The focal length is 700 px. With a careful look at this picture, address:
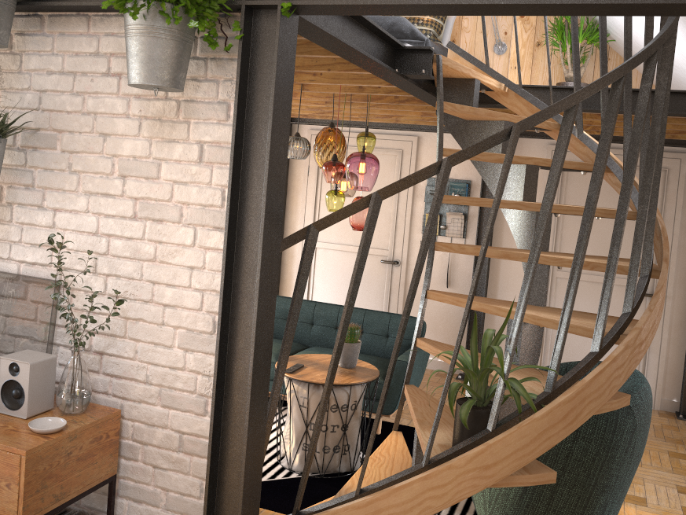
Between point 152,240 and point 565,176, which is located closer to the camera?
point 152,240

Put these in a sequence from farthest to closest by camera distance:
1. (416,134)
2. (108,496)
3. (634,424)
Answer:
(416,134), (634,424), (108,496)

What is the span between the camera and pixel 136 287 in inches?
97.4

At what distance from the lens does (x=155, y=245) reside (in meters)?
2.43

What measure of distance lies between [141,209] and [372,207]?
0.81 m

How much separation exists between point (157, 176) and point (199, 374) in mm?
694

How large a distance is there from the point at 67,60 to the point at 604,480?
2.98 metres

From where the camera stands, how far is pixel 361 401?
4.34 metres

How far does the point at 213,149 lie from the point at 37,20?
890 mm

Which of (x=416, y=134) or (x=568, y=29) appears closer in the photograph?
(x=568, y=29)

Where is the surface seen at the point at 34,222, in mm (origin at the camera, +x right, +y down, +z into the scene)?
(-1151, -133, 2616)

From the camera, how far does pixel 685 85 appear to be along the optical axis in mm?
5108

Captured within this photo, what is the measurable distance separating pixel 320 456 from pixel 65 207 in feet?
7.88

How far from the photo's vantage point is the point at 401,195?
6964mm

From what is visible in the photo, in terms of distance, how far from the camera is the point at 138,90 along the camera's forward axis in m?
2.41

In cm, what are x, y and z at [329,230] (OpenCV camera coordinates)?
(-14, -28, 729)

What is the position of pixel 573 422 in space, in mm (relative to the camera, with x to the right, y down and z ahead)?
(795, 568, 2428)

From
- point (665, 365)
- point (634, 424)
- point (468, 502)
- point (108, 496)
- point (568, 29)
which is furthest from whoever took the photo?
point (665, 365)

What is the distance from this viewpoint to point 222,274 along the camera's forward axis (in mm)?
2235

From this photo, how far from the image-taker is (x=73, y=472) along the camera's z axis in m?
2.31

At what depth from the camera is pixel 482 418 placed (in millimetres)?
2513

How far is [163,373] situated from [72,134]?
925 mm

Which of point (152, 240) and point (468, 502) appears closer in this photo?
point (152, 240)
